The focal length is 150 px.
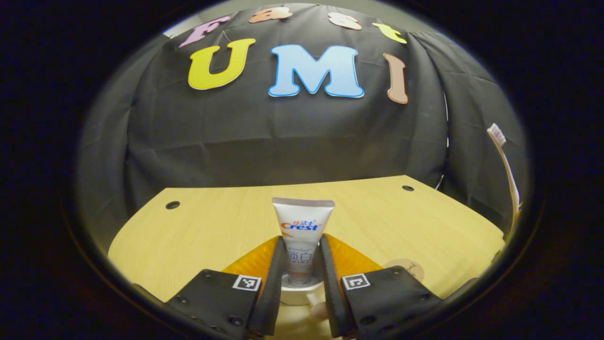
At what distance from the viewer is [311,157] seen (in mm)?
622

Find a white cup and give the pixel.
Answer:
[296, 293]

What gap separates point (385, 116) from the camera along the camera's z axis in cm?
56.8

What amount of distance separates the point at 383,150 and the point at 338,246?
661 mm

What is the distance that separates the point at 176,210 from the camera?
333 millimetres

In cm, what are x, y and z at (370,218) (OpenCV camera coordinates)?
(18.5, 13.6, 36.3)

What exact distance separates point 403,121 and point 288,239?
777 mm

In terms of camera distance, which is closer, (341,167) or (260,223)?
(260,223)

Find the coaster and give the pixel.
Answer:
(415, 269)

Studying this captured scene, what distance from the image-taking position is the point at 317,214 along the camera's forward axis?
0.119 meters

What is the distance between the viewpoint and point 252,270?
0.083 m

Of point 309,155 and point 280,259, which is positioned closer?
point 280,259

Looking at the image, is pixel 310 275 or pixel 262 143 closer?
pixel 310 275

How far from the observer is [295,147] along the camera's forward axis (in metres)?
0.599

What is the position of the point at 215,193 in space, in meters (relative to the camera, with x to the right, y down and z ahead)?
(-0.313, 0.081, 0.480)

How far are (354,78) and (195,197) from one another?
0.839 metres

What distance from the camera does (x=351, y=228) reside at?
32.6 centimetres

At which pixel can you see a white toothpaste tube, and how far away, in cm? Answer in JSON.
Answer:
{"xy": [302, 222], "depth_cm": 12.1}

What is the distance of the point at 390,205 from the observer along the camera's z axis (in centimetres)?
42.4

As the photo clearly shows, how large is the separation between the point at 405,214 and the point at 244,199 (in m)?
0.511
